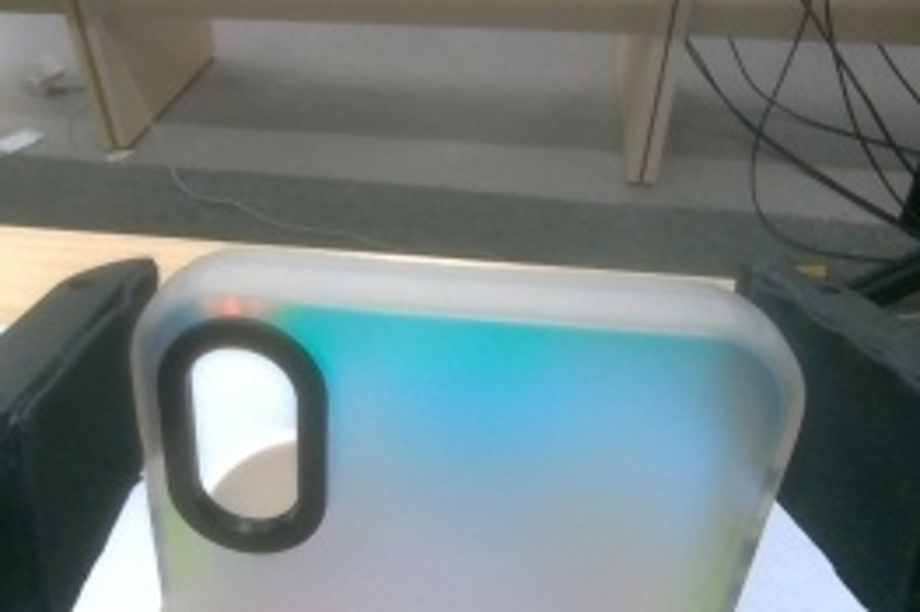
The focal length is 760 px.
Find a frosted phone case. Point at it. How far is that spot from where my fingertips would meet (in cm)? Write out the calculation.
Where the fingertips would meet: pixel (434, 294), depth ≈ 11.2 cm
Frosted phone case: pixel (550, 414), depth ≈ 8.0 cm
Ahead = object depth − fingertip depth = 8.0 − 11.2 = -3.2 cm
Right of the fingertips ≈ 1.0 cm
Down from the fingertips ≈ 1.1 cm
Distance = √(ahead² + right² + down²) = √((-3.2)² + 1.0² + 1.1²) = 3.5 cm
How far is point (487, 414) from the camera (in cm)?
8.1
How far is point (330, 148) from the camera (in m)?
1.745
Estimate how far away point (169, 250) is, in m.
0.407
